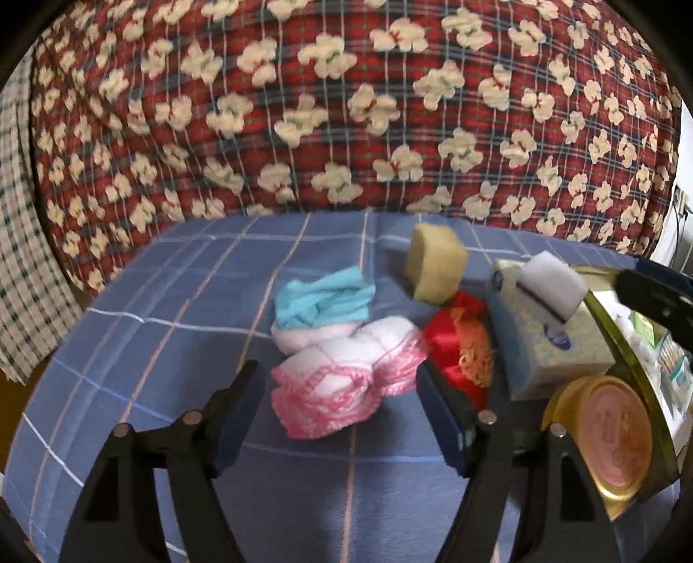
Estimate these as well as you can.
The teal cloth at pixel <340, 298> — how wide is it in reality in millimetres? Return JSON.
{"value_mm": 32}
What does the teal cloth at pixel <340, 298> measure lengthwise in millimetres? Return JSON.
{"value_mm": 73}
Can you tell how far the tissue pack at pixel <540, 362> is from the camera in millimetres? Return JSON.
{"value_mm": 131}
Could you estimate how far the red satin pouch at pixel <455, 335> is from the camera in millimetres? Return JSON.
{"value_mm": 152}
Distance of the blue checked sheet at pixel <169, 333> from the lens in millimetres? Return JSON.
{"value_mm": 216}
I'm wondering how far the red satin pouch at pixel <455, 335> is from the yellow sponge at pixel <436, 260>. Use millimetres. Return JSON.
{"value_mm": 87}
